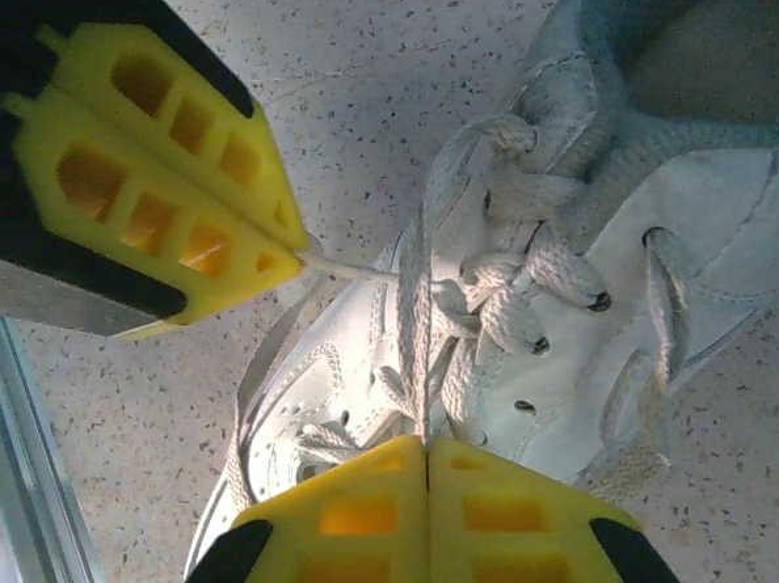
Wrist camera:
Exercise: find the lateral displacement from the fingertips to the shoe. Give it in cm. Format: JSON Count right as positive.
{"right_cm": 3.0}
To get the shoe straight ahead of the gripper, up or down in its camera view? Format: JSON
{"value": "up"}
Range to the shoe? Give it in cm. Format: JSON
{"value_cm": 7.3}
